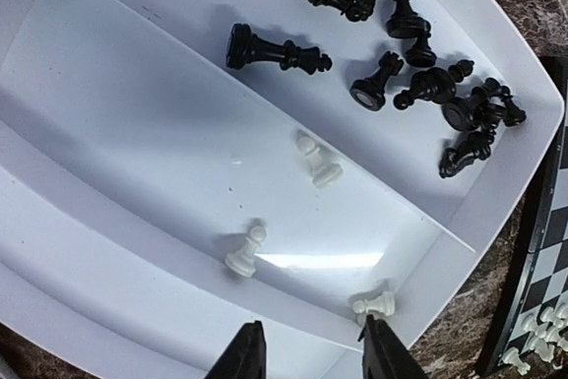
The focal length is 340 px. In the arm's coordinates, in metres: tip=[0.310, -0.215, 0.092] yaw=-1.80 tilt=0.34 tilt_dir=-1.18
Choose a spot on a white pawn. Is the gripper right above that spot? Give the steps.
White pawn: pixel (239, 261)
Where the gripper would land: (270, 233)
Gap right in the picture ~ -0.016 m
Gap up in the picture ~ -0.009 m
Picture right, in the arm's axes = (cos(yaw), sin(yaw)) = (cos(-1.80), sin(-1.80)) = (-0.227, -0.974)
Picture up, in the arm's axes = (-sin(yaw), cos(yaw)) = (0.974, -0.227)
Move = gap right * picture right + gap up * picture up = -0.016 * (-0.227, -0.974) + (-0.009) * (0.974, -0.227) = (-0.005, 0.018) m
Goal = tip + move = (0.310, -0.215) + (-0.005, 0.018) = (0.305, -0.197) m
Distance to move = sqrt((-0.005)**2 + 0.018**2) = 0.019 m
Lined up (within 0.02 m)? 0.019 < 0.02, so yes
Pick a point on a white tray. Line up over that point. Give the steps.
White tray: pixel (143, 157)
Where the gripper would land: (270, 233)
Gap right in the picture ~ -0.057 m
Gap up in the picture ~ 0.043 m
Picture right, in the arm's axes = (cos(yaw), sin(yaw)) = (cos(-1.80), sin(-1.80)) = (-0.227, -0.974)
Picture up, in the arm's axes = (-sin(yaw), cos(yaw)) = (0.974, -0.227)
Move = gap right * picture right + gap up * picture up = -0.057 * (-0.227, -0.974) + 0.043 * (0.974, -0.227) = (0.055, 0.046) m
Goal = tip + move = (0.310, -0.215) + (0.055, 0.046) = (0.365, -0.169) m
Distance to move = sqrt(0.055**2 + 0.046**2) = 0.072 m
Lined up before moving (within 0.02 m)? 0.072 >= 0.02, so no
